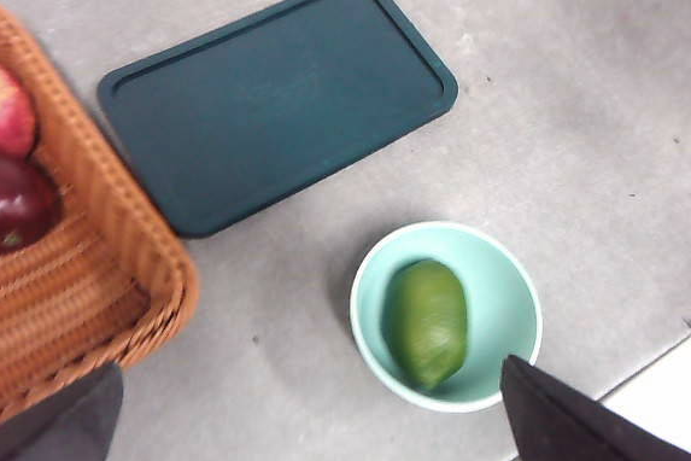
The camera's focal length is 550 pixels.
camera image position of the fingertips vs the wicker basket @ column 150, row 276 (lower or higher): lower
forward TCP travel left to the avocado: 7.9 inches
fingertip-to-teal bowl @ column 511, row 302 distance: 10.6 inches
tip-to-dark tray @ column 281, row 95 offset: 1.1 inches to the left, 1.0 inches up, 14.0 inches forward
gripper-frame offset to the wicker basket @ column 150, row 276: 4.2 inches to the left, 3.0 inches down, 8.7 inches forward
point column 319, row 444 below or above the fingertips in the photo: below
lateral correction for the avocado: right
